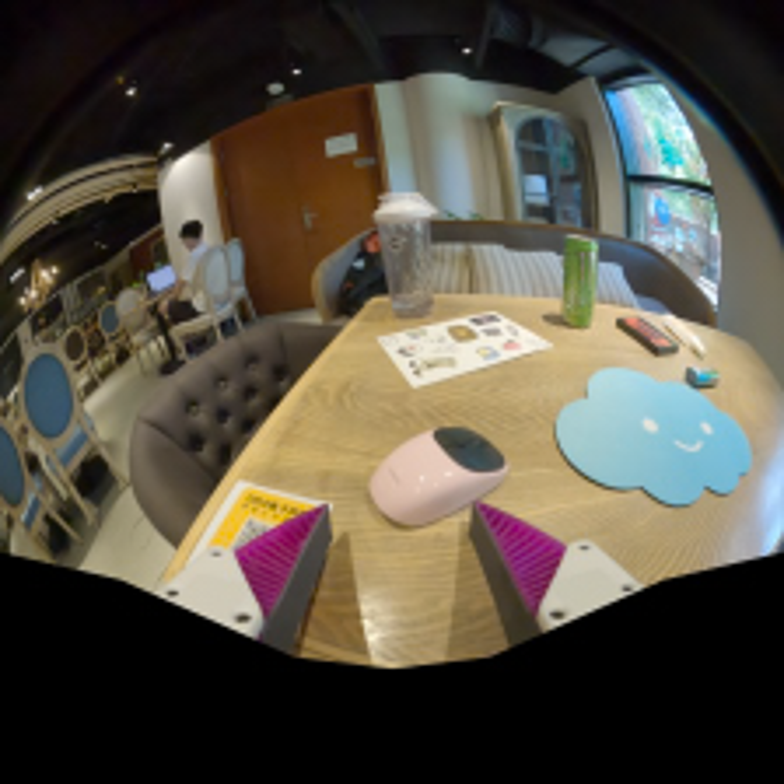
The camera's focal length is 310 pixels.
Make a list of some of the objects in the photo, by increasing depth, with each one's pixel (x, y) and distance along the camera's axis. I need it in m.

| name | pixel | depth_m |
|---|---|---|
| pink computer mouse | [442, 470] | 0.202 |
| green can | [579, 253] | 0.365 |
| white sticker sheet | [442, 351] | 0.404 |
| clear plastic cup | [404, 218] | 0.413 |
| brown tufted armchair | [183, 442] | 0.494 |
| striped cushion | [495, 267] | 1.148 |
| striped cushion | [449, 264] | 1.280 |
| blue upholstered chair | [236, 253] | 2.477 |

